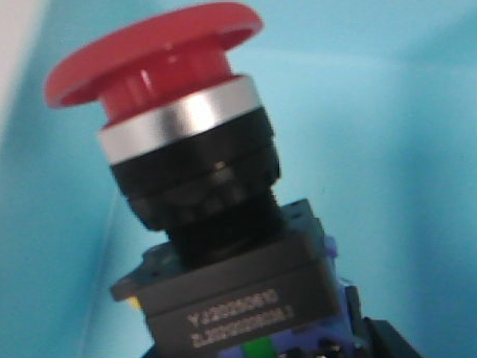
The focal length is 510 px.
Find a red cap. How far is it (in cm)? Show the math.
Pixel: (164, 57)
Edges: (48, 103), (260, 20)
Apparent size = √((260 − 48)² + (103 − 20)²) = 228 px
Actual size ≈ 3.7 cm
Distance from the camera = focal length × actual size / apparent size = 510 × 3.7 / 228 = 8.3 cm
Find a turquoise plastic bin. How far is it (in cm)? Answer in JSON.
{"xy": [446, 124], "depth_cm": 29.9}
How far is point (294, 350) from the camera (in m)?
0.09
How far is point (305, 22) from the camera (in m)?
0.29
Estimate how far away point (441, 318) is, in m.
0.26
